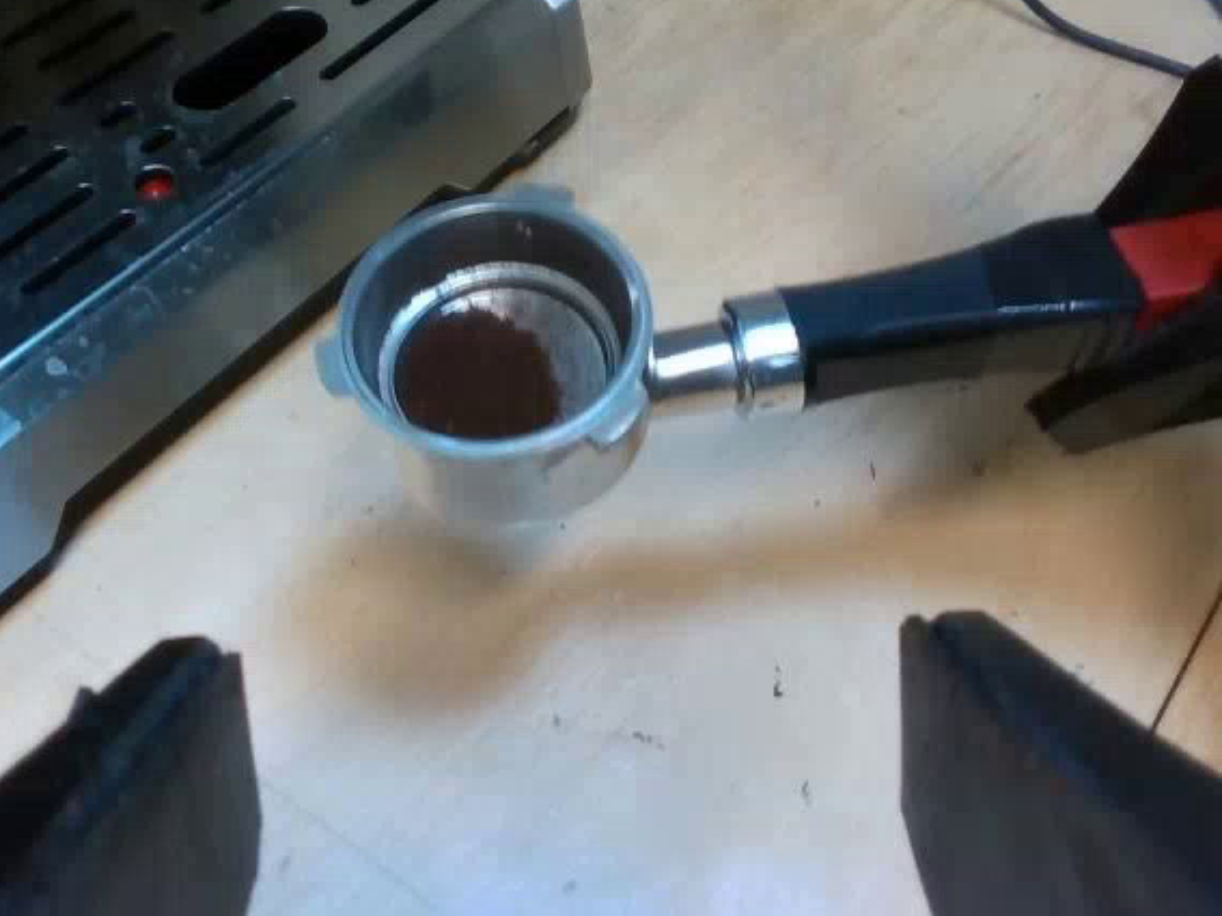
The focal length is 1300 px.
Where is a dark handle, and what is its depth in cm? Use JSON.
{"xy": [1046, 296], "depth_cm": 26.5}
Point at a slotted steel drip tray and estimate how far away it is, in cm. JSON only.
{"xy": [113, 177], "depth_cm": 35.0}
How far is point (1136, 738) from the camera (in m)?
0.09
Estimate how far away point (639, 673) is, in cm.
33.5
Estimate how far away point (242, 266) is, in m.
0.34
